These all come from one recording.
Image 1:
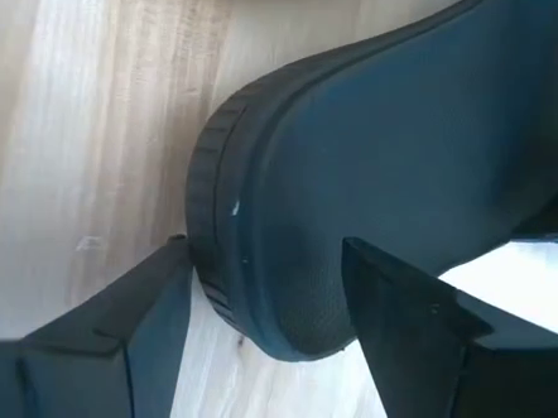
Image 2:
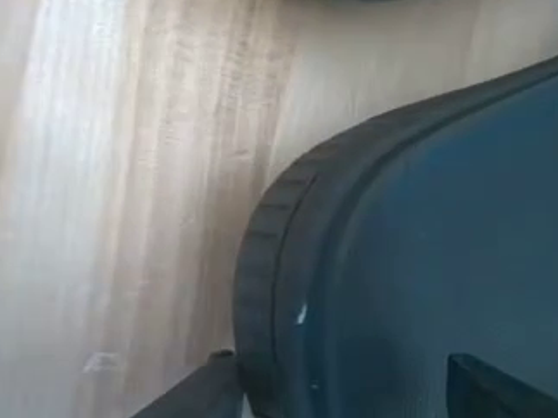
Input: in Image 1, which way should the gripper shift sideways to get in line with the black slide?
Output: Right
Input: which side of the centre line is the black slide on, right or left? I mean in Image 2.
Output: Right
